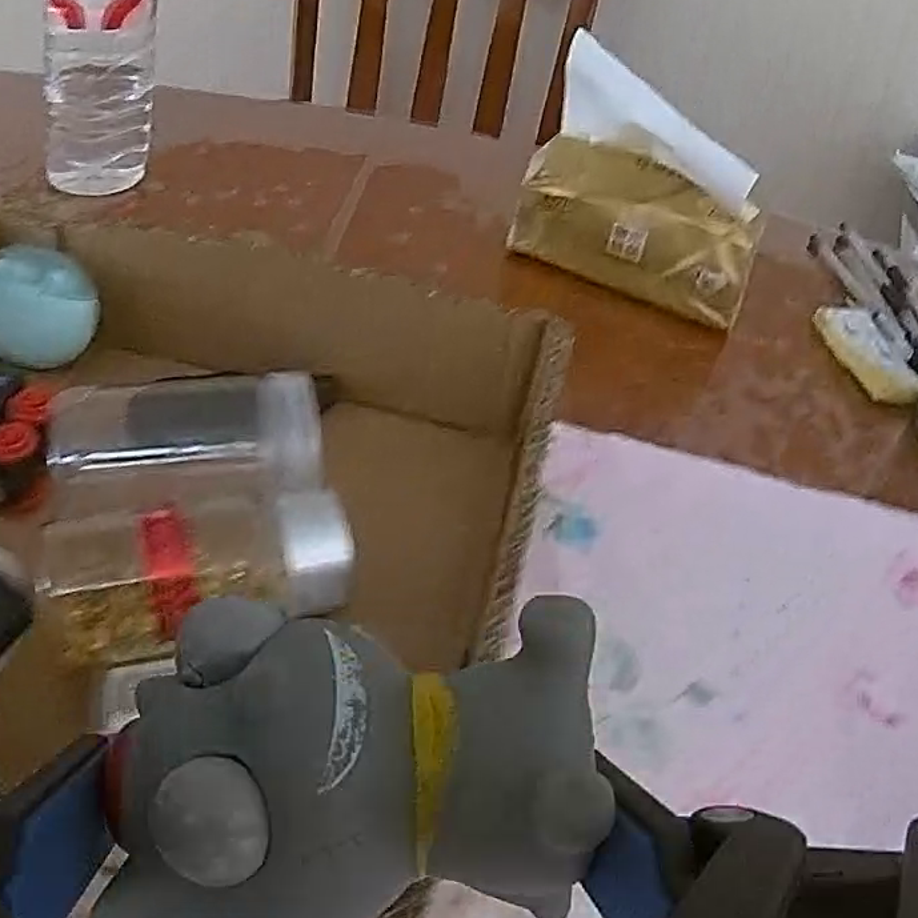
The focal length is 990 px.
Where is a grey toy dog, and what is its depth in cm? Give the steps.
Location: (289, 781)
Edge pixels: (110, 798), (612, 794)
Size in the image = sqrt((612 - 110)^2 + (798 - 794)^2) = 502 px
True size: about 6.2 cm
Distance from the camera = focal length * true size / size in the image = 990 * 6.2 / 502 = 12.2 cm
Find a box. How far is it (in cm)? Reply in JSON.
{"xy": [437, 427], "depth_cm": 41.0}
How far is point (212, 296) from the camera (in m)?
0.396
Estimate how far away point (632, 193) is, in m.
0.491
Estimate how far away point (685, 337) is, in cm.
49.9
